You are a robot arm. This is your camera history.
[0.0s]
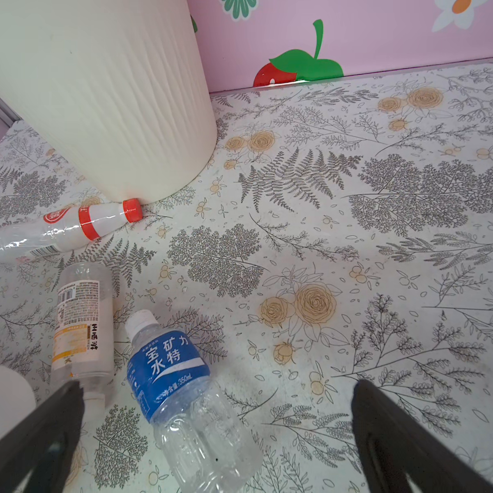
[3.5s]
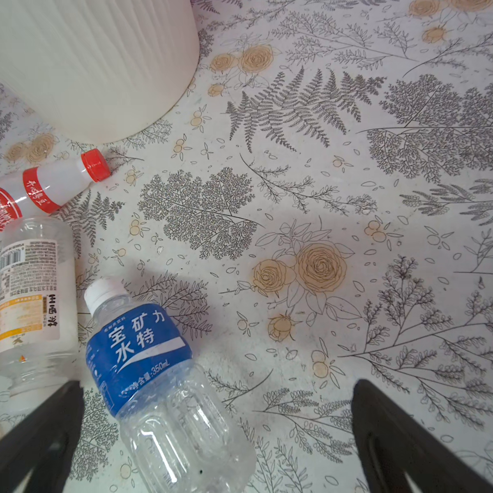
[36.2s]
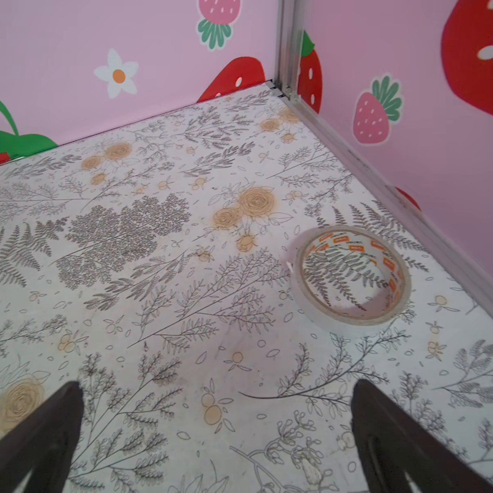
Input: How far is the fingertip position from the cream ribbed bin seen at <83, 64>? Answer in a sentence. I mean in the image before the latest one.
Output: Distance is 26.7 cm.
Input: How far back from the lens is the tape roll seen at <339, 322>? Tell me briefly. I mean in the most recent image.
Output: Looks like 20.6 cm.
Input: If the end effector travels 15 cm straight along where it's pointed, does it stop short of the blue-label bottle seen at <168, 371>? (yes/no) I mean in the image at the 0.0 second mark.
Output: No
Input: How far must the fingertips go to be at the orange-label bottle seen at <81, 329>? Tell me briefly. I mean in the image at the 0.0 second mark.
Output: approx 22.7 cm
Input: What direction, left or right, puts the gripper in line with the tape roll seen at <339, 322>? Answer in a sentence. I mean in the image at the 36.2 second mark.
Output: I'd say right.
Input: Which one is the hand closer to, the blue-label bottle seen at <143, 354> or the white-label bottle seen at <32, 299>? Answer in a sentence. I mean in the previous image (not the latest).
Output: My pick is the blue-label bottle.
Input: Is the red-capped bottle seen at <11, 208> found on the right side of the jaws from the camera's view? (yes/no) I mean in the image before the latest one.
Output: No
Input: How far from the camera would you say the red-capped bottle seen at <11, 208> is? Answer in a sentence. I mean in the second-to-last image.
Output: It's about 27.5 cm away.
